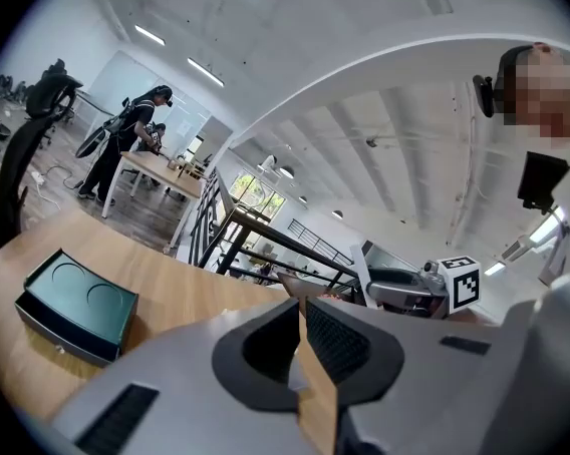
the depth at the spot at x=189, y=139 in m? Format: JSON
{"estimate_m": 3.86}
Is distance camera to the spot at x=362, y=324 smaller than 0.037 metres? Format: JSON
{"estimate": false}
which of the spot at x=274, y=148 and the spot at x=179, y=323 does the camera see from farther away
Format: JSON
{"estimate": "spot at x=274, y=148"}
